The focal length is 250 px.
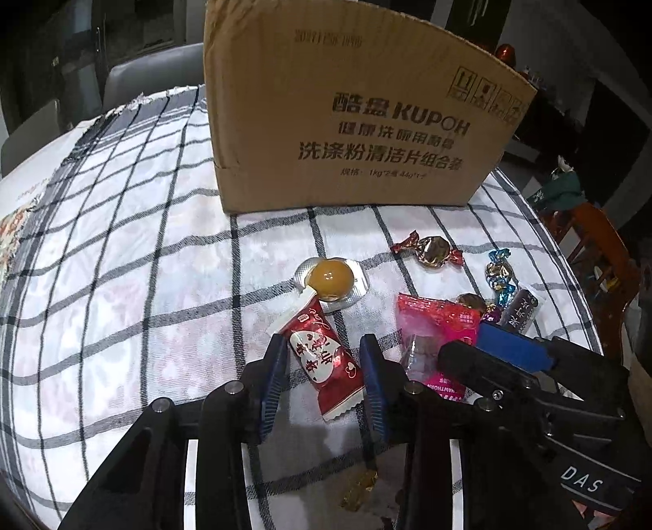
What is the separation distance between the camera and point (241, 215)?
17.6 cm

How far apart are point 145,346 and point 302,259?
115 mm

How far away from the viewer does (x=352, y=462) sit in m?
0.10

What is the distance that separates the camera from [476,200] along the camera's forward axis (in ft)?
0.79

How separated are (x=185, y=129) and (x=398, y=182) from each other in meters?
0.27

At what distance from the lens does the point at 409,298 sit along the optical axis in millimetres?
143

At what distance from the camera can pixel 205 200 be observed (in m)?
0.18

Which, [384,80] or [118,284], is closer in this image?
[384,80]

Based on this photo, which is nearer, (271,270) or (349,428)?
(349,428)

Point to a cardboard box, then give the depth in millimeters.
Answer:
(346,122), 125 millimeters

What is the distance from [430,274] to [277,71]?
16.3 cm

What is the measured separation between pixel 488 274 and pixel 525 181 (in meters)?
3.03

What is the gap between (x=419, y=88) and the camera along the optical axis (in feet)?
0.35

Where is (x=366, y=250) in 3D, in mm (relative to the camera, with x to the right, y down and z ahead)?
(30, -19, 175)

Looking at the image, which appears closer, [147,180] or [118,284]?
[118,284]

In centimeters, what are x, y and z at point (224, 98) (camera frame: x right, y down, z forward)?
(-4.9, -8.9, 9.5)

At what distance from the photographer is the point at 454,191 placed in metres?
0.20

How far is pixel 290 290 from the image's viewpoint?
15.0cm
